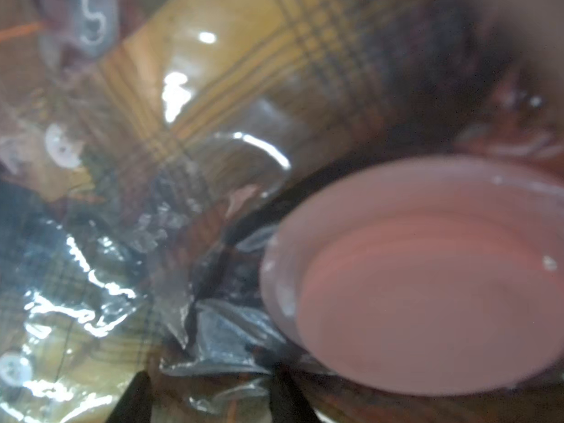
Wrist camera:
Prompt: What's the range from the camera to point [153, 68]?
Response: 6.0 cm

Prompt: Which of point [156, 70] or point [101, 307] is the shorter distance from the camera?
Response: Point [156, 70]

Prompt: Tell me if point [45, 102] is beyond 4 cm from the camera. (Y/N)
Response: Y

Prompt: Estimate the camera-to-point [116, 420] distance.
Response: 6.5 cm

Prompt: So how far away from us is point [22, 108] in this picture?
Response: 6.2 cm

